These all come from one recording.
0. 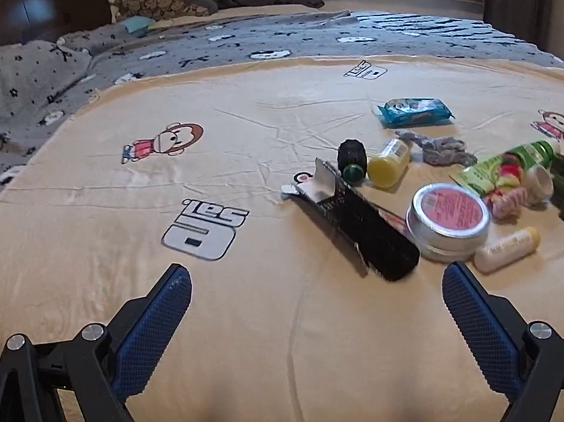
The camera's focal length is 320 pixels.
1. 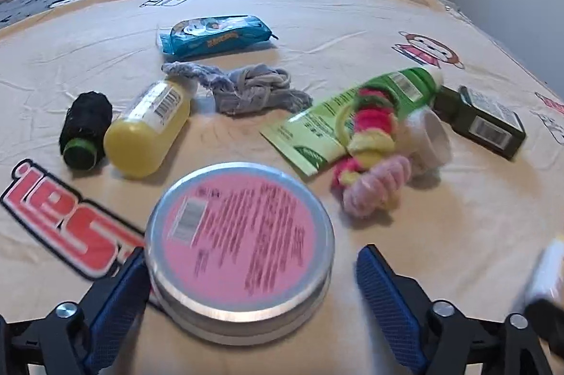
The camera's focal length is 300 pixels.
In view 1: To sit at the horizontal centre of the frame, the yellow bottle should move right.
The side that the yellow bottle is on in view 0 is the right.
